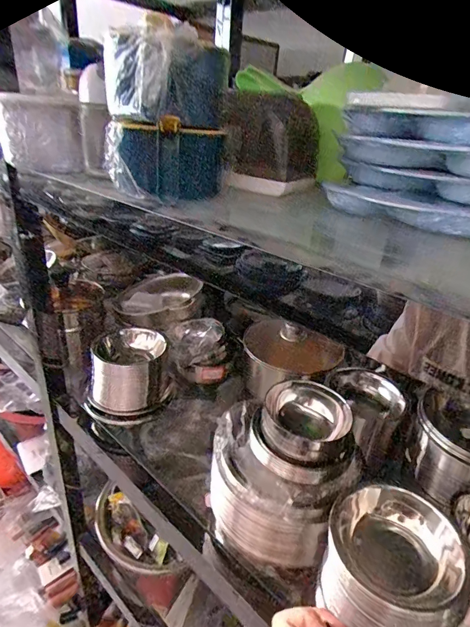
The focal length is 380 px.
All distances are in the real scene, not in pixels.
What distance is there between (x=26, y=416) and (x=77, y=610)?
2.267 ft

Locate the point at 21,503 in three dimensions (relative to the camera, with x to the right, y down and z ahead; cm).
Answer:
(-81.9, 72.9, 147.7)

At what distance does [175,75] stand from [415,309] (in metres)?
0.49

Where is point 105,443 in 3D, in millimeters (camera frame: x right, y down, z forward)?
(-267, 268, 793)

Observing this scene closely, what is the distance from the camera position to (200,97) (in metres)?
0.39

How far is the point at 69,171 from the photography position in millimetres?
562

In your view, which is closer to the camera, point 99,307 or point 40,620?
point 99,307

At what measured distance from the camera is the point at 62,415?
0.95 metres

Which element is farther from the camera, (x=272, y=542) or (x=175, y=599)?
(x=175, y=599)

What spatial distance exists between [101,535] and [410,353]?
2.698 ft

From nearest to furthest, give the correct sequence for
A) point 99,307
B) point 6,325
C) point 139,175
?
1. point 139,175
2. point 99,307
3. point 6,325

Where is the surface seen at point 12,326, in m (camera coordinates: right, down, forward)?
(-0.560, 0.034, 0.969)

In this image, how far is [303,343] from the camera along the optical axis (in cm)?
80.9

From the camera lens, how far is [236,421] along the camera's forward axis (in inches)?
22.18

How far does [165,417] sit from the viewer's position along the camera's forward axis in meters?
1.04

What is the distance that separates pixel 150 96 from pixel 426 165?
0.28 meters

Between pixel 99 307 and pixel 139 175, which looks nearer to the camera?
pixel 139 175

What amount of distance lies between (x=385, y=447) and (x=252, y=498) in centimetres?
27.5

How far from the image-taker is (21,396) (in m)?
1.11

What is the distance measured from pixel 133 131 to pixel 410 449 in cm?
59.4

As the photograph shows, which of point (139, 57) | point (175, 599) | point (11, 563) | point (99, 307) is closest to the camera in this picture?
point (139, 57)

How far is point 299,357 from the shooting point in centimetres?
81.2

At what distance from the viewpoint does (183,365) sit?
2.636ft
